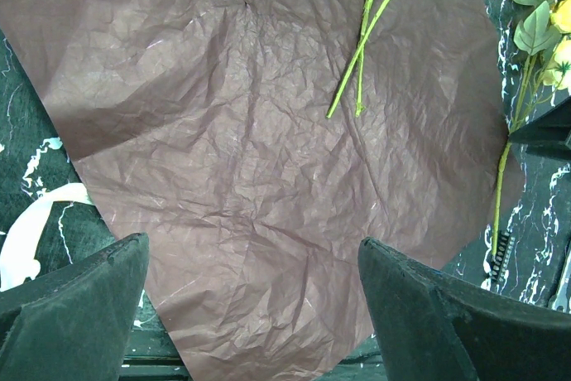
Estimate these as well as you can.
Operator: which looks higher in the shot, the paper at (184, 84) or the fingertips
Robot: the paper at (184, 84)
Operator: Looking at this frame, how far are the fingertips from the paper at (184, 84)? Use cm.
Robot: ~20.9 cm
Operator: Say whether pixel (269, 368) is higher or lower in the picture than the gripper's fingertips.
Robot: lower
